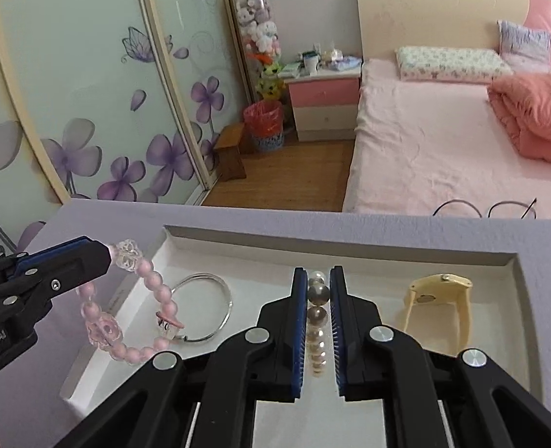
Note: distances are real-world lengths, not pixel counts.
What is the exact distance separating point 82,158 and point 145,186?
389 mm

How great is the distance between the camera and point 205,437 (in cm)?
4.8

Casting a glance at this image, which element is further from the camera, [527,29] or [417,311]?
[527,29]

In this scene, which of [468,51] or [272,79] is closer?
[468,51]

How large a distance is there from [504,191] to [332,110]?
127.3cm

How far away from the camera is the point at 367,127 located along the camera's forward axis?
3.450ft

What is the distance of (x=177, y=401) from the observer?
0.064 m

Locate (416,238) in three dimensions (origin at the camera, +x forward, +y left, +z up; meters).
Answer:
(0.256, -0.129, -0.015)

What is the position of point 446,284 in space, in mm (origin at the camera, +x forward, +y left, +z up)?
(174, -112, -43)

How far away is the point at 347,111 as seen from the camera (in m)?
1.700

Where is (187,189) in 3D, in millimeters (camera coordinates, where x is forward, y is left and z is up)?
(1621, 493, 186)

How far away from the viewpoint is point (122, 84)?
1091 mm

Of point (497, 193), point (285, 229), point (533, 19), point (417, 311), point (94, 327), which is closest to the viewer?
point (94, 327)

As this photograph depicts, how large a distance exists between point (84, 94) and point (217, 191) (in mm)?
968

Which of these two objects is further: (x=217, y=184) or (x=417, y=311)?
(x=217, y=184)

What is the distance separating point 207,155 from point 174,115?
35.4 centimetres

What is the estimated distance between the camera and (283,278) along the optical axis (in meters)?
0.253

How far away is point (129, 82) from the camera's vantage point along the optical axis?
1128 millimetres

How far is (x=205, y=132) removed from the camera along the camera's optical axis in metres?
1.693

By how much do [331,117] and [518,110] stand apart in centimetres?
117.6

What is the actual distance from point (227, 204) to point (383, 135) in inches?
36.64

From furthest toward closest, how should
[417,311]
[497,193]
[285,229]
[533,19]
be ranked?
1. [533,19]
2. [497,193]
3. [285,229]
4. [417,311]

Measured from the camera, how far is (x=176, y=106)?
1.431 meters
